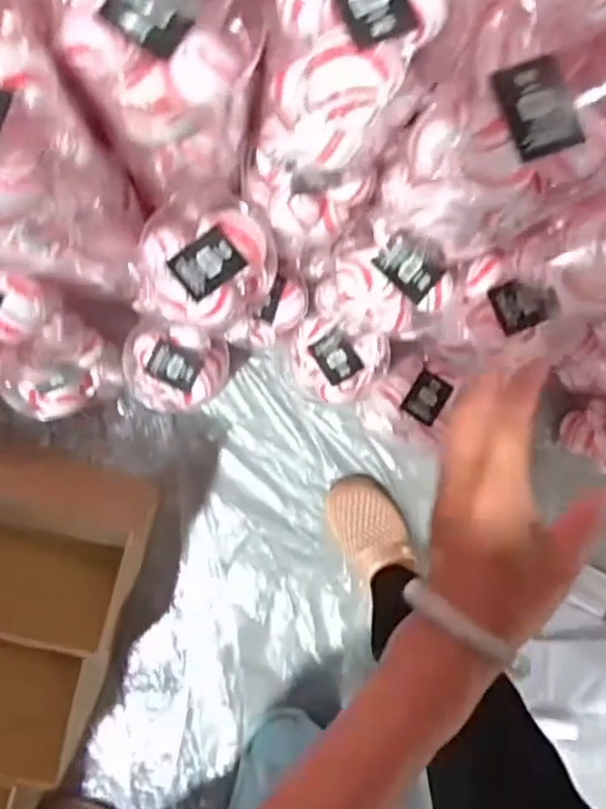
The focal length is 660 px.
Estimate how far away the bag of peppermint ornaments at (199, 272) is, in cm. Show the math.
Opposite edges: (136, 264), (278, 264)
Real size ≈ 13.9 cm
Apparent size = 278 - 136 = 142 px
Depth = focal length × real size / apparent size = 660 × 13.9 / 142 = 64.6 cm
